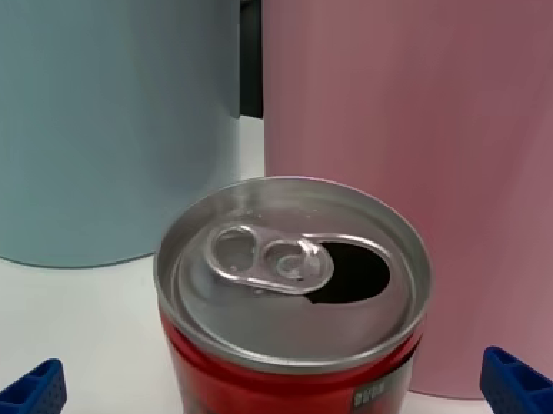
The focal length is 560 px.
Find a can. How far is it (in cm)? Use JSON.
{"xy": [293, 344], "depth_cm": 9.2}
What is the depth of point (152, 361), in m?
0.211
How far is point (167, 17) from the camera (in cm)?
20.3
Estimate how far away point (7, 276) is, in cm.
24.6
